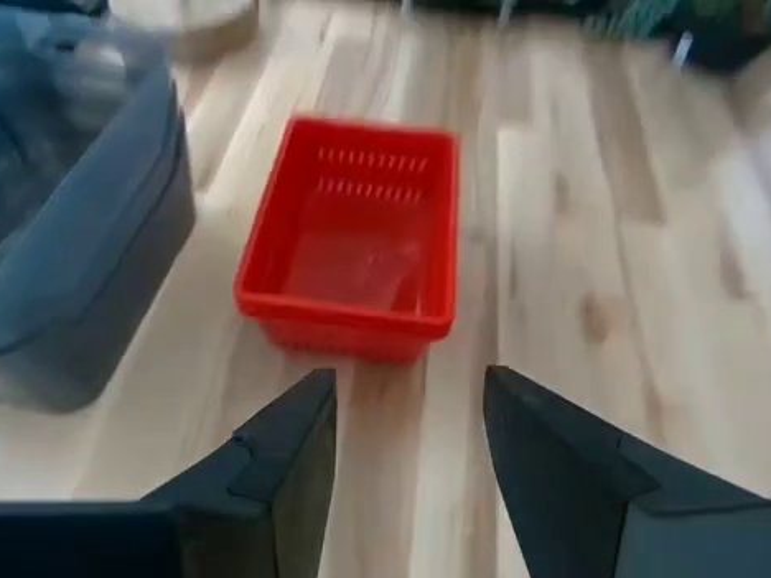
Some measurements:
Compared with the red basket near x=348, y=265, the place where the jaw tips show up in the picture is lower.
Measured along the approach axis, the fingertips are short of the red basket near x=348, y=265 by 25.3 cm.
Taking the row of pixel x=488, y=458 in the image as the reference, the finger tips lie above it.
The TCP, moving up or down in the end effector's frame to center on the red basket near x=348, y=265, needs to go 4.6 cm down.
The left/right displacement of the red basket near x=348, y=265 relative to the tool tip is 2.4 cm to the left.
